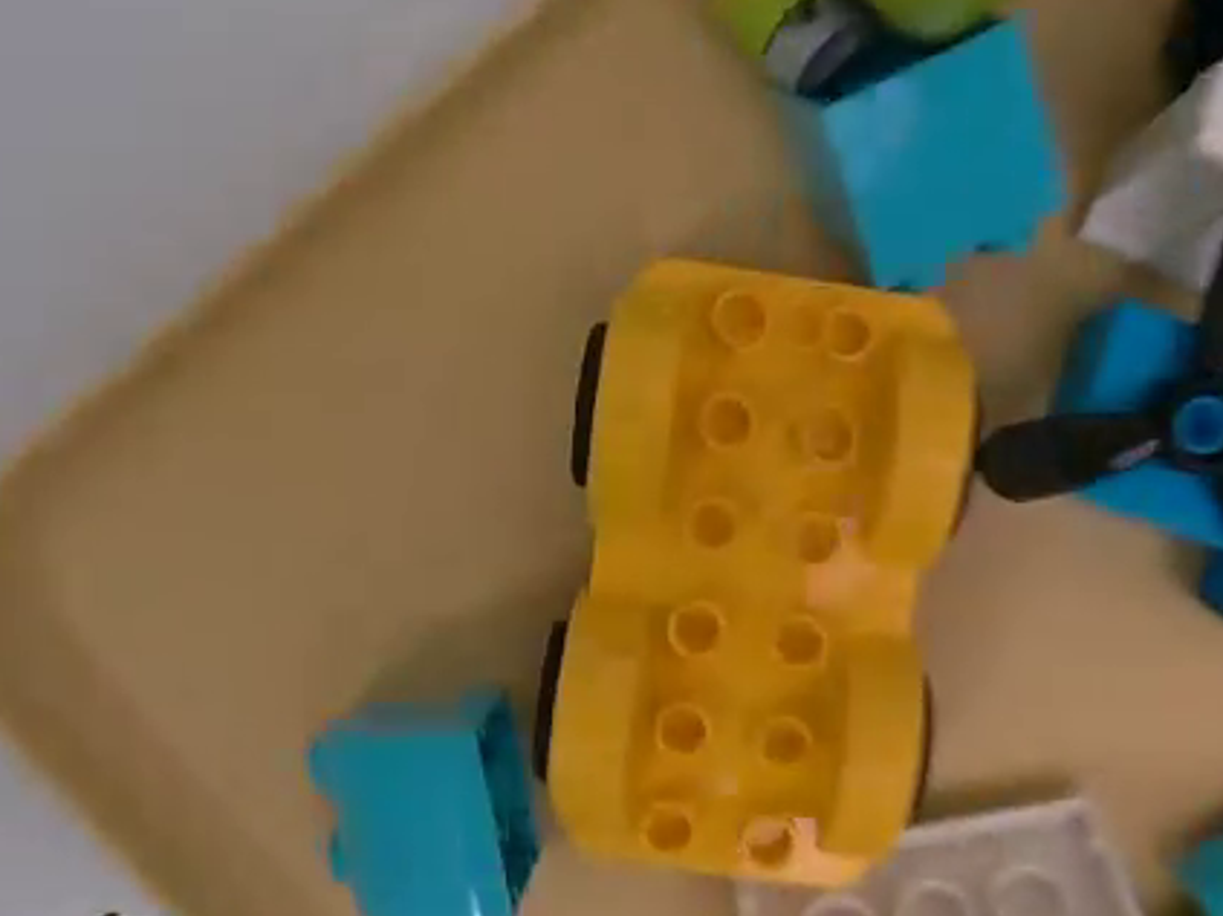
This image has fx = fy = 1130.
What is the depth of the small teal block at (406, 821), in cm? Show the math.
True span ≈ 3.4 cm
Edge pixels: (332, 832), (533, 804)
Span in the image = √((533 − 332)² + (832 − 804)²) = 203 px
Distance = focal length × true span / span in the image = 1130 × 3.4 / 203 = 18.9 cm
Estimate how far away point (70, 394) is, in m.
0.196
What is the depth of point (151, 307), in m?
0.194
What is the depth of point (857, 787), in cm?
16.3
